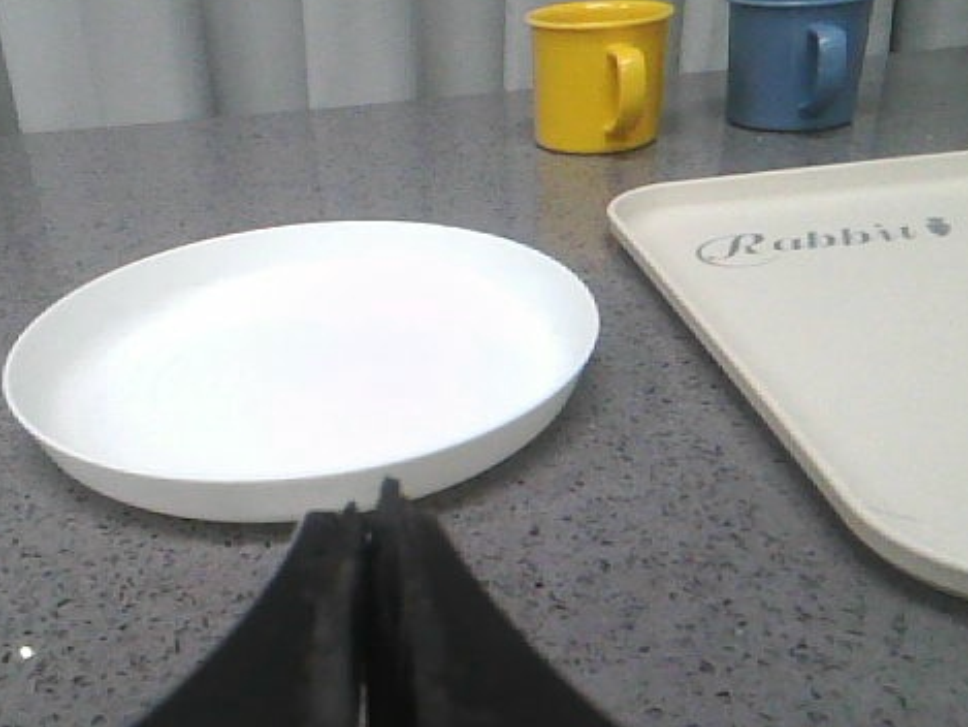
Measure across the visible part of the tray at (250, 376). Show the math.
Real size ≈ 17.2 cm
Edges: (22, 421), (596, 314)
Apparent size = √((596 - 22)² + (421 - 314)²) = 584 px
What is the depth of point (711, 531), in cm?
23.9
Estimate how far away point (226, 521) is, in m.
0.260
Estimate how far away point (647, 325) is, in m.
0.343
